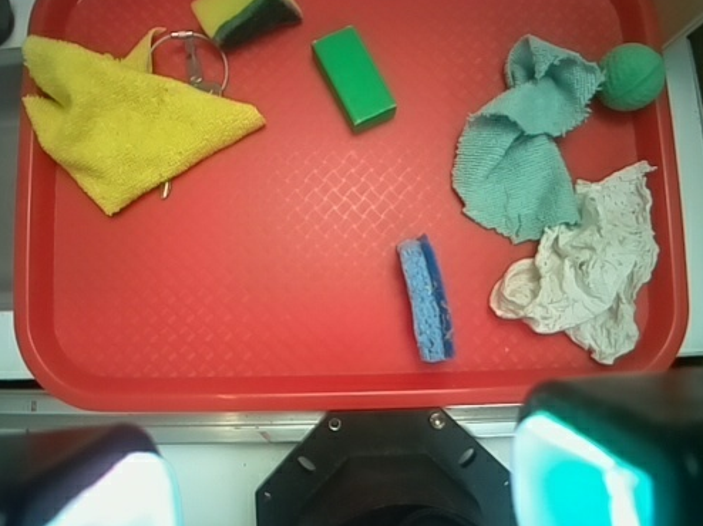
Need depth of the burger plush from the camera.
No burger plush in this image.
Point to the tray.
(232, 339)
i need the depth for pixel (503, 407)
281 mm.
